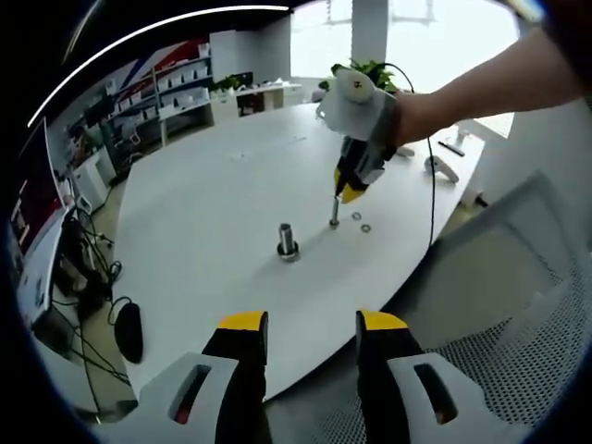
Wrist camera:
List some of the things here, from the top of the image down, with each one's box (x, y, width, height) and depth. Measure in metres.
1. green potted plant: [210, 75, 30, 17]; 2.493 m
2. white cabinet: [283, 85, 20, 22]; 2.910 m
3. white cabinet: [210, 94, 29, 31]; 2.376 m
4. white desk: [115, 105, 368, 293]; 0.391 m
5. white controller: [396, 146, 19, 12]; 0.603 m
6. white controller: [425, 155, 34, 28]; 0.515 m

